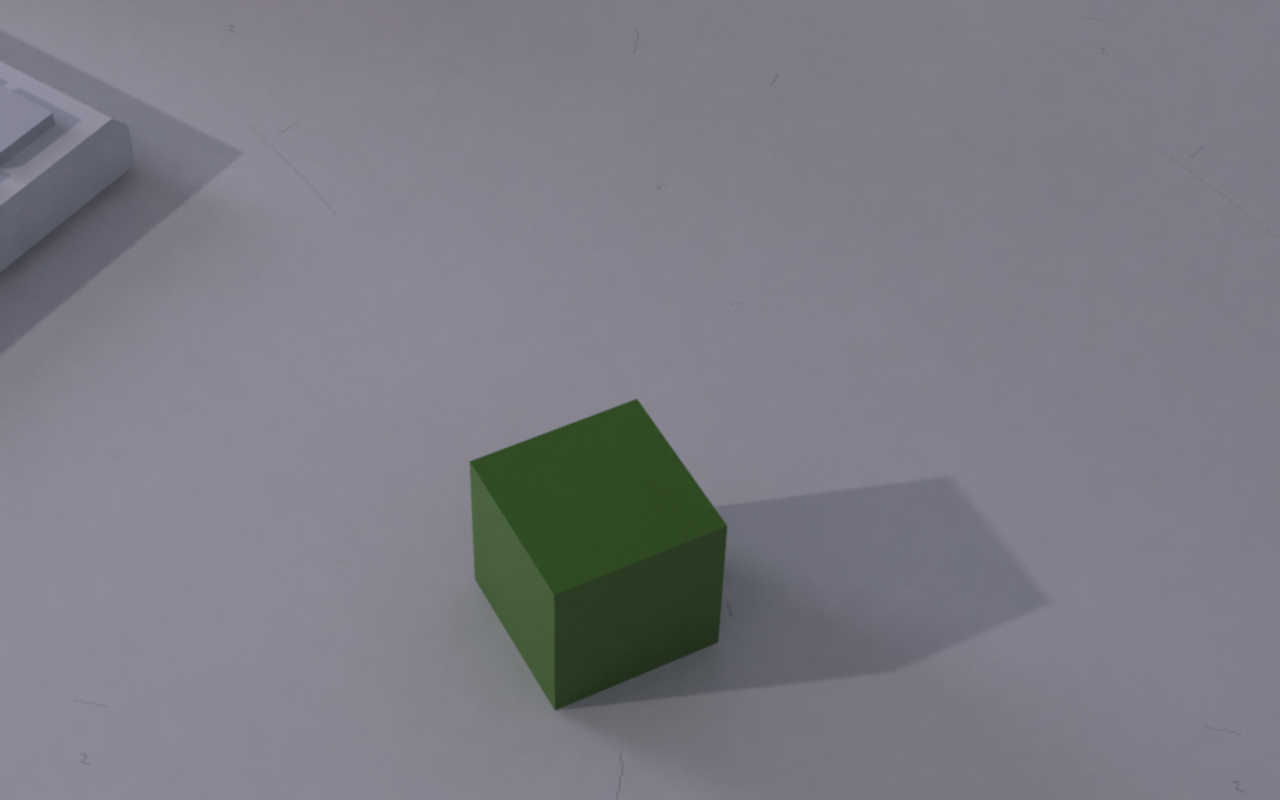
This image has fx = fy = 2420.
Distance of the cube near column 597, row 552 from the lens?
14.6 inches

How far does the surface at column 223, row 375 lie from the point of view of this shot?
17.1 inches

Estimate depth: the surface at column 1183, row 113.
19.3 inches

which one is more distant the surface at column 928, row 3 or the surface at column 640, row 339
the surface at column 928, row 3

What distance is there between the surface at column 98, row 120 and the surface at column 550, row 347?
3.9 inches

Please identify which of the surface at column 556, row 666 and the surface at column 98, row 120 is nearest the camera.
the surface at column 556, row 666

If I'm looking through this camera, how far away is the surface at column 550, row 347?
17.4 inches

